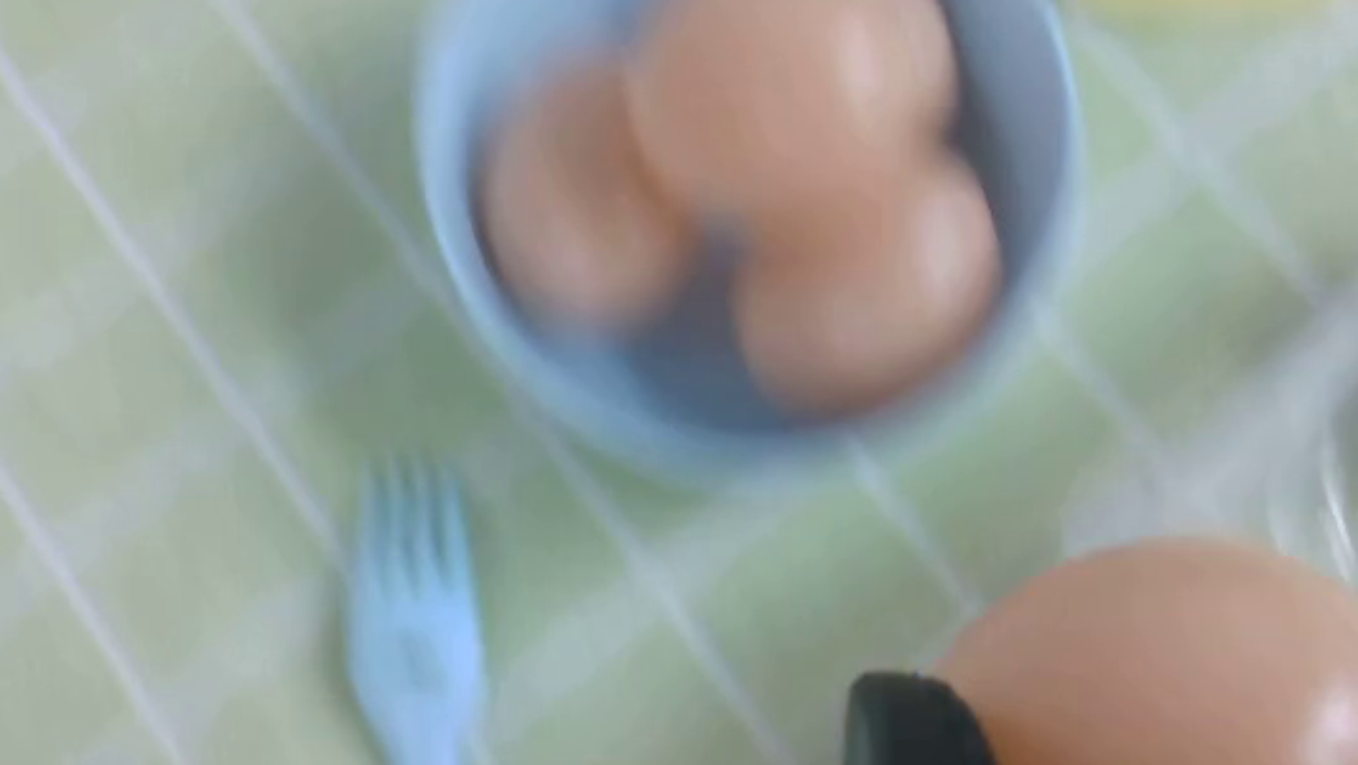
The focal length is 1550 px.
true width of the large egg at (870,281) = 0.051 m.
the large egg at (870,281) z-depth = 0.277 m.
